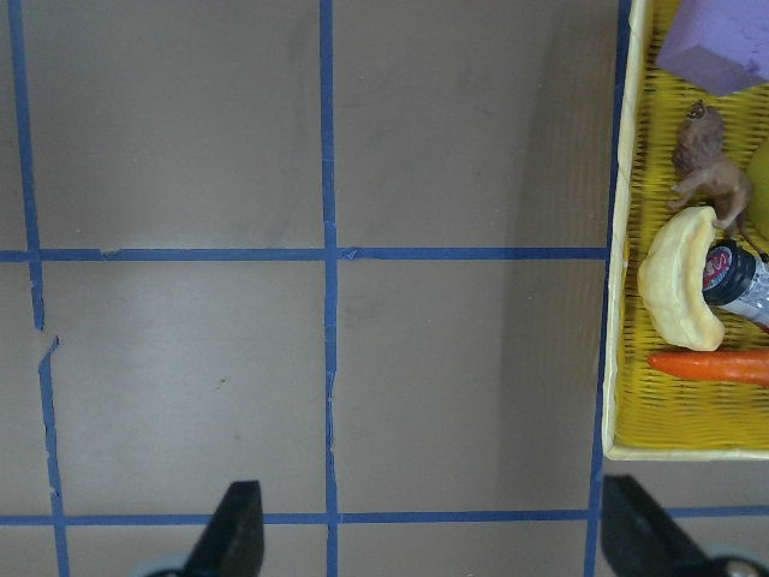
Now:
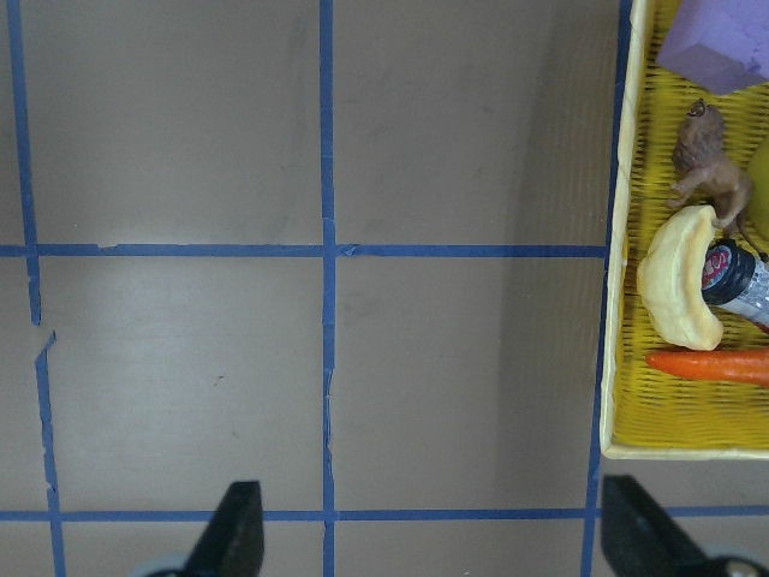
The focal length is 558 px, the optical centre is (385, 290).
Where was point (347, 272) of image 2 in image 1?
[349, 275]
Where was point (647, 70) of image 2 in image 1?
[646, 72]
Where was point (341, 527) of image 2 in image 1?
[344, 529]
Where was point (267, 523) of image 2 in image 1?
[268, 526]
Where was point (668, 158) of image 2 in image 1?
[668, 159]
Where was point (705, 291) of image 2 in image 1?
[706, 292]
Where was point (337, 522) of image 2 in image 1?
[340, 524]
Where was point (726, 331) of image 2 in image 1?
[727, 331]
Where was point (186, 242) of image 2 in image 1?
[188, 246]
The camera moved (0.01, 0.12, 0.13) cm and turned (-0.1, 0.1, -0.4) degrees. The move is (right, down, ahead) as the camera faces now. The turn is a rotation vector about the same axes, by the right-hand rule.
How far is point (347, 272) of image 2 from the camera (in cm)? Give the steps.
Same point in image 1: (349, 275)
Lens distortion: small
With the camera's turn undone = (349, 275) rotated by (0.1, -0.1, 0.4) degrees = (348, 274)
Shift in y = 274 − 272 = 2 px, too small to triangulate
Depth by eye ≈ 46.2 cm
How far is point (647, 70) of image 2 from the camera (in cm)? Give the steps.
Same point in image 1: (646, 72)
Lens distortion: small
With the camera's turn undone = (646, 72) rotated by (0.1, -0.1, 0.4) degrees = (647, 73)
Shift in y = 73 − 70 = 3 px, too small to triangulate
Depth by eye ≈ 43.7 cm
